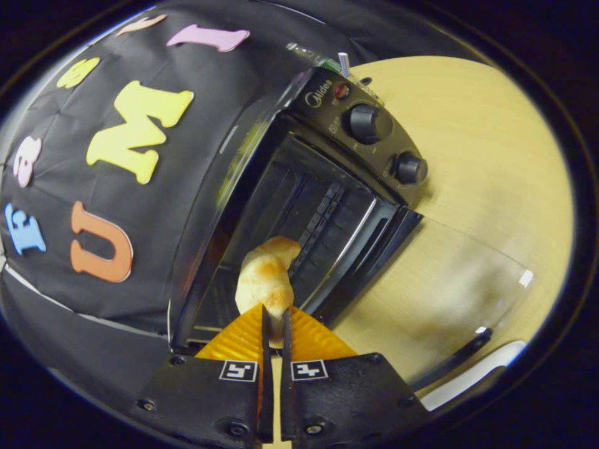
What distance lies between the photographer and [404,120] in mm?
288

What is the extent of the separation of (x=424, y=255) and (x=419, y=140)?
0.211m

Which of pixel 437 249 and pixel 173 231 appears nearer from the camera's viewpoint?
pixel 437 249

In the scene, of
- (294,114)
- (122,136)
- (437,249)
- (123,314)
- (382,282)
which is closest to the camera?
(294,114)

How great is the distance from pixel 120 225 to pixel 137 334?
447mm

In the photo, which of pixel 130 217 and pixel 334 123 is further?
pixel 130 217

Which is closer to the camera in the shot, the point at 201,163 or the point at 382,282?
the point at 382,282

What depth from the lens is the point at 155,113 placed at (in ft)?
1.244

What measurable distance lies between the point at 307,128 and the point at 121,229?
0.659 meters

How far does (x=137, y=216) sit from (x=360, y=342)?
67.0cm

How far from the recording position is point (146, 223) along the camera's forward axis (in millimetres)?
483

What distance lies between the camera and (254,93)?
0.465 meters

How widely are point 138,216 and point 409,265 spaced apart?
2.246ft

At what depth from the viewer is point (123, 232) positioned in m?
0.449

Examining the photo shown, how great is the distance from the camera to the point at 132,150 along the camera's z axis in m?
0.396

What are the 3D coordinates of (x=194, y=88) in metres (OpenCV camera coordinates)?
(-0.286, -0.467, 0.393)

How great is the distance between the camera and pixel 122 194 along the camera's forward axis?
421 mm

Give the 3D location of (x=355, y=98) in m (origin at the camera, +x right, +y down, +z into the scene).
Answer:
(0.045, -0.104, 0.114)

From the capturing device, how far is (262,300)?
0.433 ft

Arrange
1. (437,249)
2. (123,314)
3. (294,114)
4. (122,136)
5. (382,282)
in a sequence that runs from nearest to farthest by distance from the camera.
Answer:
(294,114), (437,249), (382,282), (122,136), (123,314)

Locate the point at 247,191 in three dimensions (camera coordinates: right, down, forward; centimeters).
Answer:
(-3.0, -2.2, 11.2)

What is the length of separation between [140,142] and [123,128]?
0.319 ft

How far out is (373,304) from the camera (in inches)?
9.97
